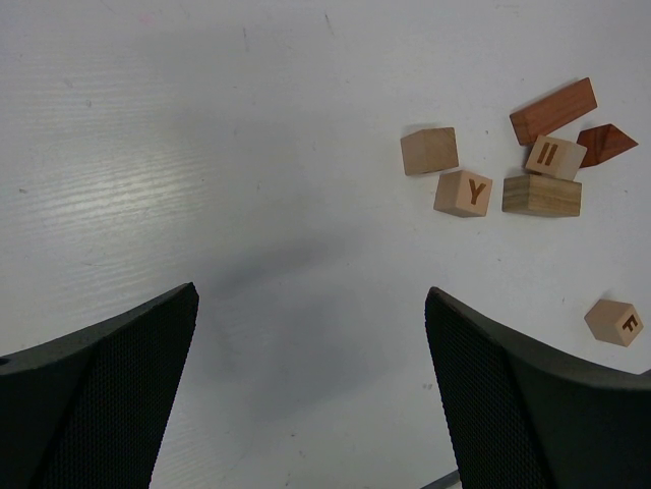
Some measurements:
Question: Using depth, how far is the barred cube seen at (555, 157) from the surface at (151, 377)? Answer in mm. Format: JSON
Answer: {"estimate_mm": 348}

Question: What distance separates the surface at (257, 139) from the reddish-brown bar seen at (552, 112)? Answer in mm. Format: JSON
Answer: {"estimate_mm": 263}

Question: the depth at the barred cube seen at (555, 157)? Answer in mm. Format: JSON
Answer: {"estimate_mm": 333}

Question: What distance is there between the wedge seen at (606, 144) and the blank-faced cube seen at (428, 151)? Answer in mm. Format: JSON
Answer: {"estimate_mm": 186}

Question: Please verify whether the lens is less than 60 millimeters from the surface at (151, 377). Format: JSON
Answer: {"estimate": false}

